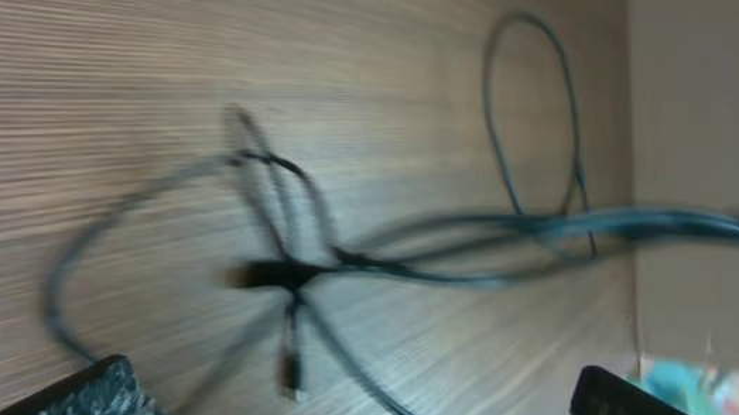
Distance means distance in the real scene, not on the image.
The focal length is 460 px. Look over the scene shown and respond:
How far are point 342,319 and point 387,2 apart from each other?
0.737 ft

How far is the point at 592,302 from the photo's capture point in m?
0.649

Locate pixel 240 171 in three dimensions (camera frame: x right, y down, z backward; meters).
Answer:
(-0.068, -0.019, -0.243)

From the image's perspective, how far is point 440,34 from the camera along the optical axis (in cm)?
37.8

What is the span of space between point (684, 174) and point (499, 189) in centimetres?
51.1

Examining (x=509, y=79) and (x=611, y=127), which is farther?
(x=611, y=127)

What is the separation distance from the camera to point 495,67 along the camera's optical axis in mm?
443

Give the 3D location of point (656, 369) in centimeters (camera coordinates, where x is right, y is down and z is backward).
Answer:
(53.6, 30.2, -84.9)

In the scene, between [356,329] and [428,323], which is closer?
[356,329]

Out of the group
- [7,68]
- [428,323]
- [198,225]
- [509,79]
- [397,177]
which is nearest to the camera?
[7,68]

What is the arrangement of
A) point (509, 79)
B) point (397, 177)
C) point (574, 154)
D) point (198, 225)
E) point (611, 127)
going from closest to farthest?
point (198, 225) < point (397, 177) < point (509, 79) < point (574, 154) < point (611, 127)

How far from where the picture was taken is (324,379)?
0.932 feet

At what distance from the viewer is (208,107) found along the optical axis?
0.756ft

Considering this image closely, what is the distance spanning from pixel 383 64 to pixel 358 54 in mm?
26

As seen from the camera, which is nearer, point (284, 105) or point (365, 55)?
point (284, 105)

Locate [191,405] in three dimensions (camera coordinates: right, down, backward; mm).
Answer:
(-88, 98, -221)

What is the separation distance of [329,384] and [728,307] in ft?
2.546

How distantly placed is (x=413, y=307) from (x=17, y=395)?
0.246m

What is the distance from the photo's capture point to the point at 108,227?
19.5cm

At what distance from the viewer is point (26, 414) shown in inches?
2.51

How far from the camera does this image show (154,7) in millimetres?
212

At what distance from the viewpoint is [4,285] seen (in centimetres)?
16.9

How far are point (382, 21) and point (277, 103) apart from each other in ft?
0.376
